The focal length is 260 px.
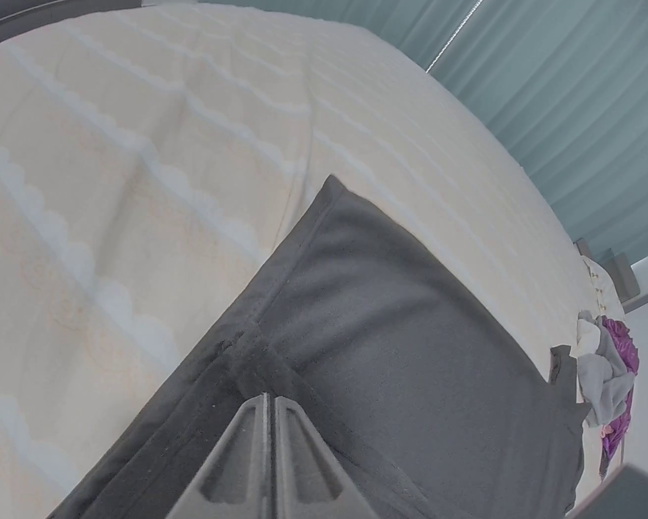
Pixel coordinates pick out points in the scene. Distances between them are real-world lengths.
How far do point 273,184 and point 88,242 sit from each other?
125mm

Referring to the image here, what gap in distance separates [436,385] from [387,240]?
0.113 meters

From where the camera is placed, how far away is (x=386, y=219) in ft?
0.694

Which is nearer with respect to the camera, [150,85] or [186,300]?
[186,300]

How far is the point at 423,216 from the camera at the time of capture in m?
0.261

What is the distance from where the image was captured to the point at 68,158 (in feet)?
0.351

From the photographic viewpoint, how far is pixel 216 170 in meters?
0.160

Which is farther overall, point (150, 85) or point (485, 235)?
point (485, 235)

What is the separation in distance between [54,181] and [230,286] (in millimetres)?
129

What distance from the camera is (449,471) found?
14.4cm

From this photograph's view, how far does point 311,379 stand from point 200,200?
0.401 ft

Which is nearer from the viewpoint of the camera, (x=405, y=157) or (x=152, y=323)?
(x=152, y=323)

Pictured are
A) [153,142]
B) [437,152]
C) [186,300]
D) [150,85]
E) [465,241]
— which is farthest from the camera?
[437,152]

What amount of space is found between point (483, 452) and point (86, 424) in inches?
10.66

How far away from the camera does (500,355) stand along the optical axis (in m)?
0.229

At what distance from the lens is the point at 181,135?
0.522ft

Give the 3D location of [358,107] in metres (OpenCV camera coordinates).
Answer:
(0.053, -0.203, 0.322)

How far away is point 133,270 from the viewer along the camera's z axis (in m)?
0.106

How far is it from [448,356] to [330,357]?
4.28 inches

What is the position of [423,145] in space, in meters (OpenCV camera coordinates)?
(0.155, -0.171, 0.370)

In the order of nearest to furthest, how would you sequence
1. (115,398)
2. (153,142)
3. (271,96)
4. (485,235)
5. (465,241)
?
(115,398) → (153,142) → (271,96) → (465,241) → (485,235)

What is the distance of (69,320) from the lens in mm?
79

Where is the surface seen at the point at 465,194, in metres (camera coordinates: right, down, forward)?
(0.211, -0.095, 0.361)
